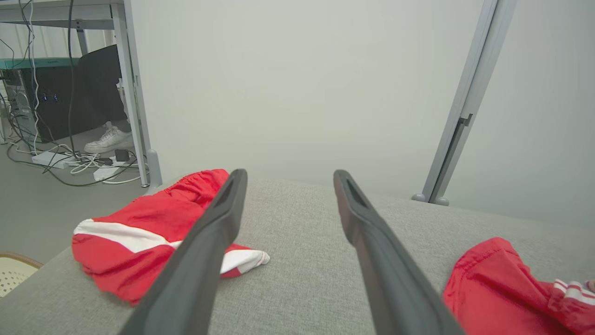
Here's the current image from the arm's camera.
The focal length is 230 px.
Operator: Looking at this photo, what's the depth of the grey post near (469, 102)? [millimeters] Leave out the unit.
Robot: 602
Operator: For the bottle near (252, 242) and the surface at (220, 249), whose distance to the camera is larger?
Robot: Not found
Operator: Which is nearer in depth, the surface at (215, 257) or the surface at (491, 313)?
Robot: surface at (215, 257)
